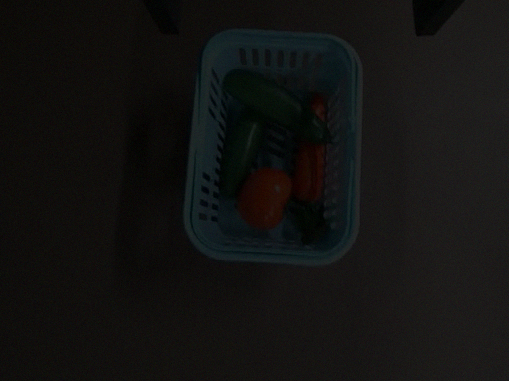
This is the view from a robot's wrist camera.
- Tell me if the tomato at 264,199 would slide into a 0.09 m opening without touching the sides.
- Yep
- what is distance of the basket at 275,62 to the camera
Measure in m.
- It's 0.532 m away.
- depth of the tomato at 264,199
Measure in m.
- The depth is 0.518 m.
